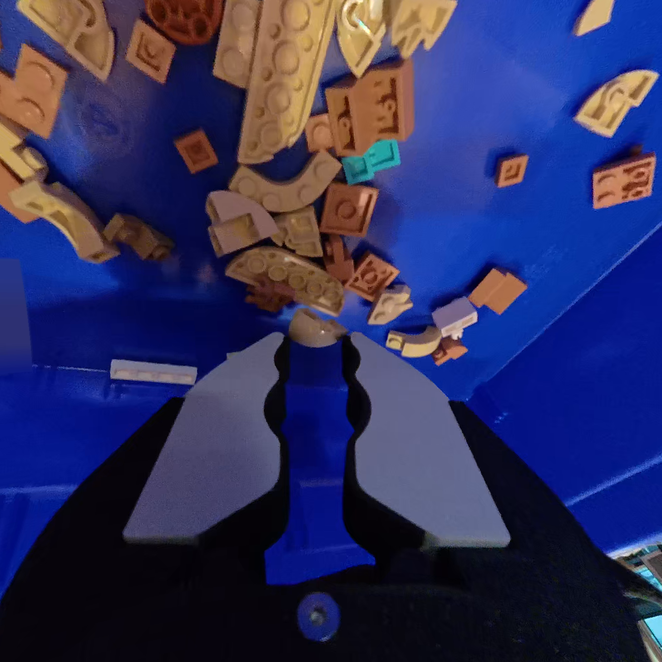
Tell me: pixel (201,615) or pixel (316,386), which is nearer the camera? Answer: Pixel (201,615)
From the camera, how far is pixel (580,390)? Answer: 18.2cm
Give the depth of pixel (76,427) relative to the camera. Answer: 12.5cm
Distance of pixel (631,203) from camera < 30cm? Answer: Yes
